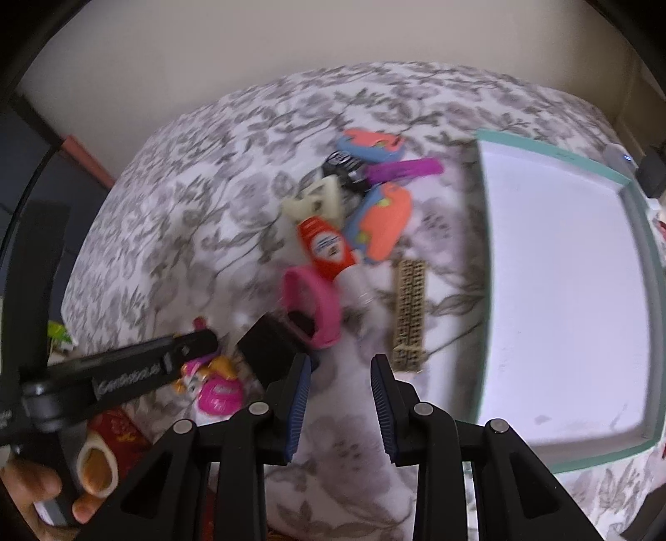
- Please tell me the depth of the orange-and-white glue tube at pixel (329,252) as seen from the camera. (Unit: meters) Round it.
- 0.17 meters
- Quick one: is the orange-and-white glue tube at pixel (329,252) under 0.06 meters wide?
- Yes
